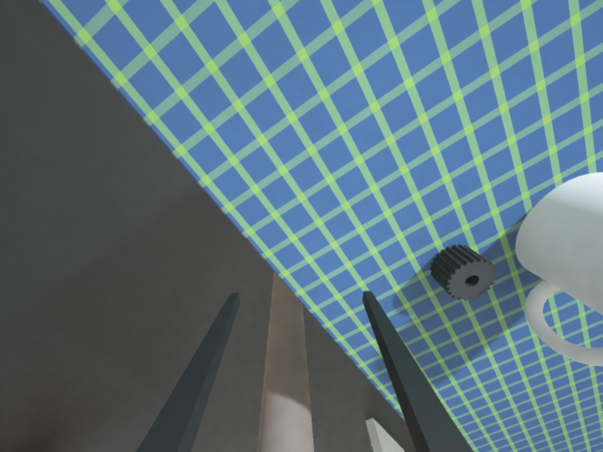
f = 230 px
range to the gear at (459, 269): 16.5 centimeters
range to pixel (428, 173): 15.9 centimeters
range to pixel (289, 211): 16.5 centimeters
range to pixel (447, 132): 14.9 centimeters
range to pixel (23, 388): 111.9 centimeters
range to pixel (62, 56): 61.7 centimeters
